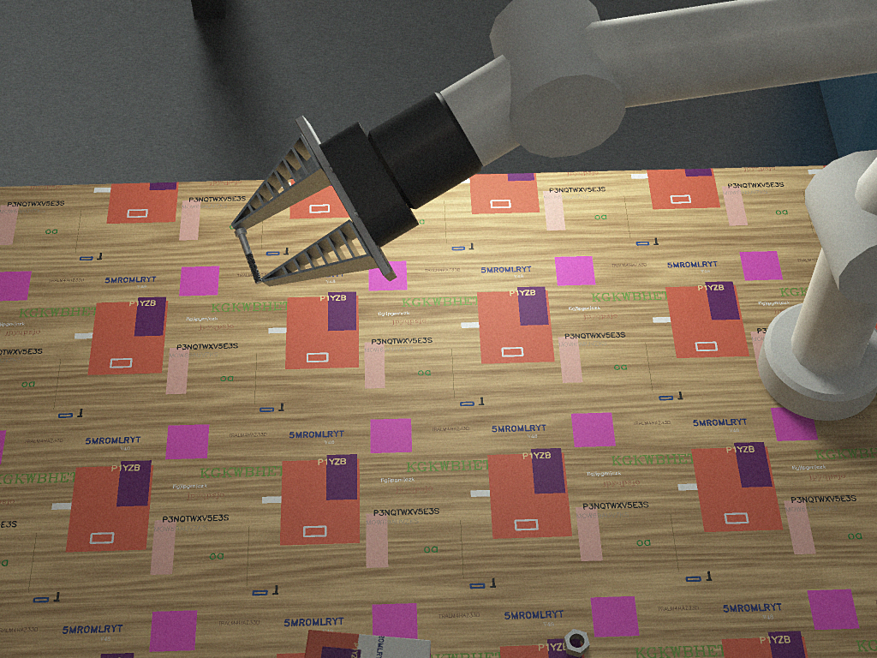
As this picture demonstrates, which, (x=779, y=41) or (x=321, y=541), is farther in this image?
(x=321, y=541)

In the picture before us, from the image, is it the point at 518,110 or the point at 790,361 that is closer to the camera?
the point at 518,110

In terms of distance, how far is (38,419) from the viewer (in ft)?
3.767

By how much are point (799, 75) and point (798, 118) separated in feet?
5.744

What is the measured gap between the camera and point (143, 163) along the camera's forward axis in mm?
2520

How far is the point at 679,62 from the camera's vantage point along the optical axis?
898 mm

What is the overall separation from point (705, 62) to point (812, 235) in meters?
0.404

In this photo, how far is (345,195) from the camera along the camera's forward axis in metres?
0.938

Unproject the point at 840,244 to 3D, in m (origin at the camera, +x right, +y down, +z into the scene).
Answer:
(0.273, -0.057, 1.002)

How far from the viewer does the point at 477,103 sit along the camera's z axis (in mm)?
916

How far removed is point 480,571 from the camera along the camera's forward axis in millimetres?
1072

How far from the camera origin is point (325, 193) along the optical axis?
1.286 m

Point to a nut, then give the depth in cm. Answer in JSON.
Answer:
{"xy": [576, 636], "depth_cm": 103.8}

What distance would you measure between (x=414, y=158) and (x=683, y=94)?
0.171 metres

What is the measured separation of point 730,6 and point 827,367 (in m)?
0.338

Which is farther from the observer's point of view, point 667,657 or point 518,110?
point 667,657

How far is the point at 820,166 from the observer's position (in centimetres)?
130.5

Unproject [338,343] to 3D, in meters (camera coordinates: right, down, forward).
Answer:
(-0.081, 0.012, 1.191)
